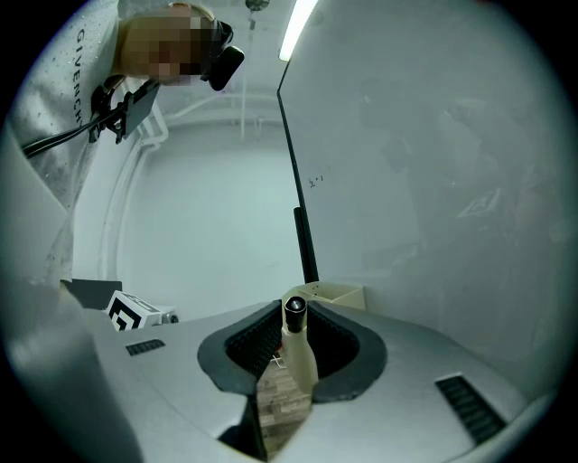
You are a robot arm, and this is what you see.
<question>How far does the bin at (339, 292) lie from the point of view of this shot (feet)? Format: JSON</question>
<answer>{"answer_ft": 0.7}</answer>
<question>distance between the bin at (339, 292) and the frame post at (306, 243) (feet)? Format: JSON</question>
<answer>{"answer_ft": 0.4}</answer>
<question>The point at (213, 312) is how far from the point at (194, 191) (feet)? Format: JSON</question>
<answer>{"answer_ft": 4.9}</answer>
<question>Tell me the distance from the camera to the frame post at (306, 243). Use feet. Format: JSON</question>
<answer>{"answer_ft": 1.0}</answer>
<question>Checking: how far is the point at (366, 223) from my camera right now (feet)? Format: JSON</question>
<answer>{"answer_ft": 0.5}</answer>
